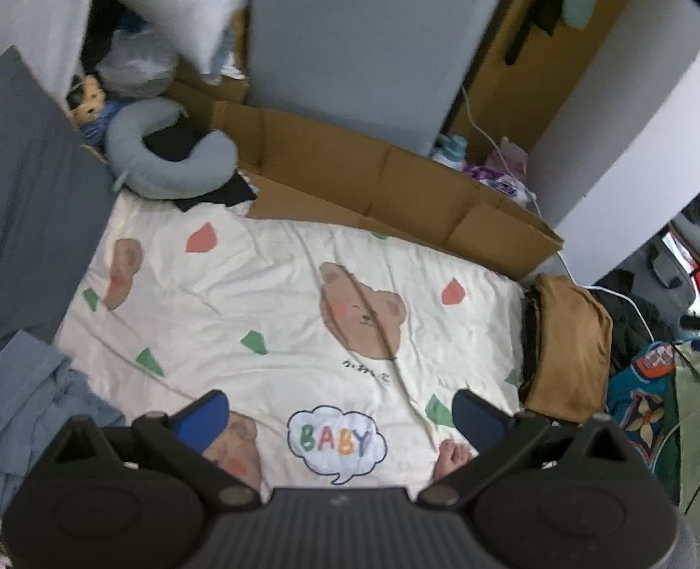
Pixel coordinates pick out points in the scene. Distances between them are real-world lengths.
What is the direct line distance between the spot at pixel (568, 290) and the spot at pixel (599, 205)?
=> 22.9 centimeters
Tell me the distance from the viewpoint to the spot at pixel (391, 381).
=> 65.1 centimeters
Estimate the distance between the camera and the spot at pixel (258, 395).
=> 58.2 centimeters
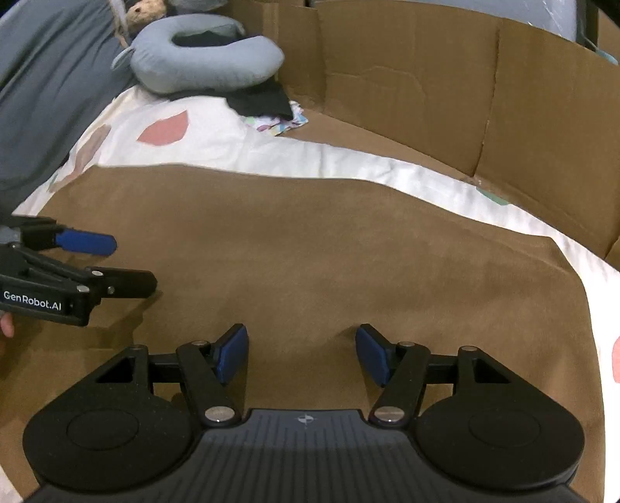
What is the direct line distance between the spot at pixel (309, 349) and the spot at pixel (405, 71)?
=> 39.1 centimeters
Tell me the distance from the viewpoint to the spot at pixel (271, 400).
=> 13.7 centimeters
Estimate the distance between the camera and the spot at pixel (307, 298).
=> 18.0 centimeters
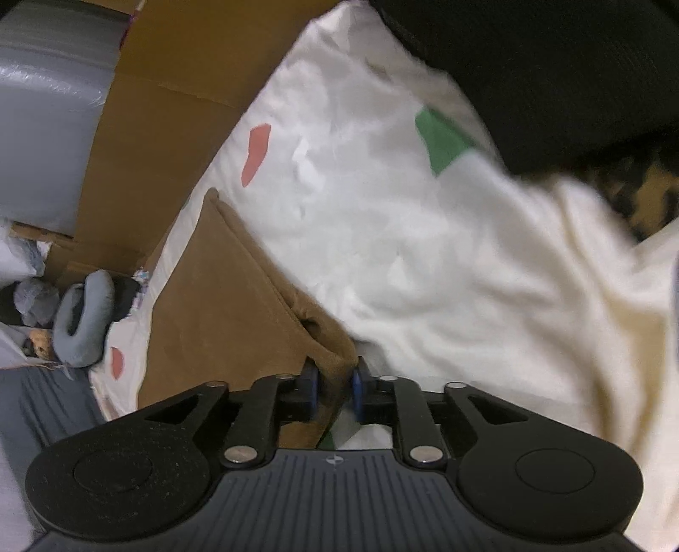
What is the direct line distance between the spot at pixel (586, 314) and the spot at pixel (211, 55)?
=> 43.6 centimeters
Tell me the distance from the viewpoint to the spot at pixel (156, 88).
=> 32.5 centimeters
Estimate the distance between the camera and the spot at pixel (543, 64).
=> 6.6 centimeters
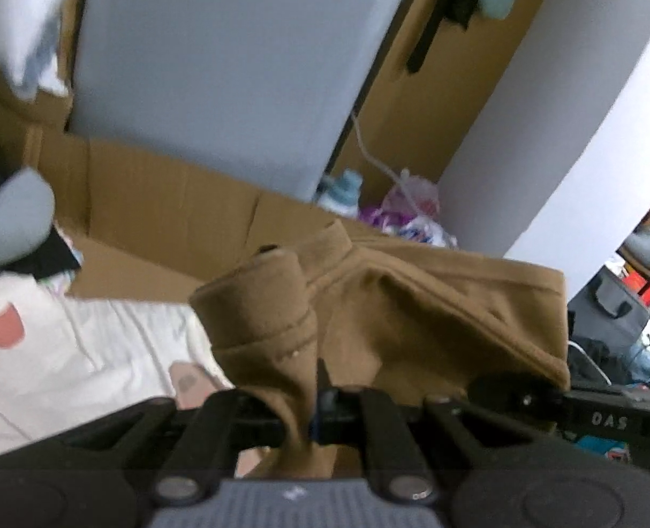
What is the direct line distance between the spot at pixel (533, 150) and the spot at pixel (510, 295)?
=> 52.8 centimeters
Tell me the distance from the viewpoint to the spot at pixel (510, 295).
=> 20.7 centimeters
Estimate the distance between the camera and the spot at pixel (256, 274).
=> 9.5 centimeters
